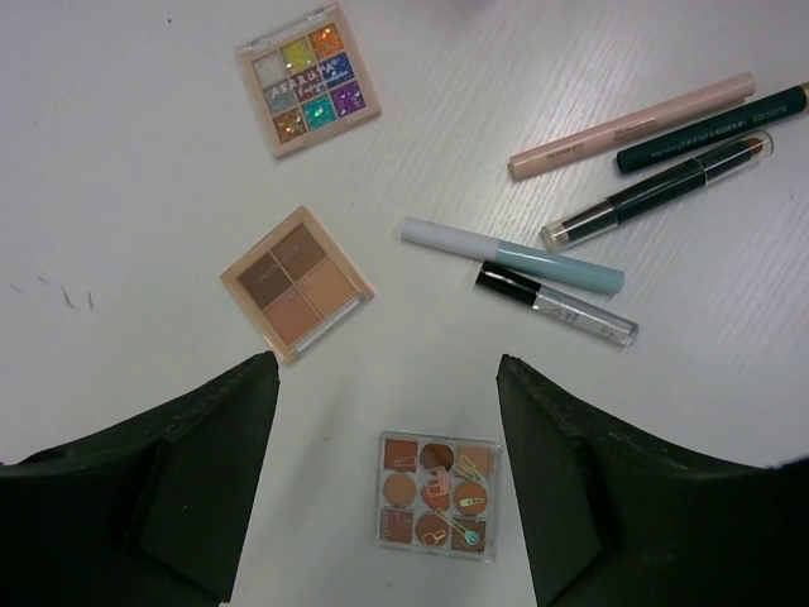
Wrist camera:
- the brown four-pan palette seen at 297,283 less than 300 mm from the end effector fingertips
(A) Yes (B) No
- (A)
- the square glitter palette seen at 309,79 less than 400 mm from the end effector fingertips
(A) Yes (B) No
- (A)
